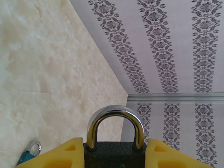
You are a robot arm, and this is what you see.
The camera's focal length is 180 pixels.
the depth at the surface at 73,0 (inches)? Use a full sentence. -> The depth of the surface at 73,0 is 19.8 in.
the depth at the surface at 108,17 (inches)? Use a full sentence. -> The depth of the surface at 108,17 is 21.7 in.
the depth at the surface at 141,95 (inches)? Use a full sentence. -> The depth of the surface at 141,95 is 36.2 in.
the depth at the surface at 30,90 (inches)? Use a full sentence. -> The depth of the surface at 30,90 is 14.4 in.
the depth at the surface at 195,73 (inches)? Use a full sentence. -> The depth of the surface at 195,73 is 27.9 in.
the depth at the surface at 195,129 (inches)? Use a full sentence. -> The depth of the surface at 195,129 is 30.3 in.
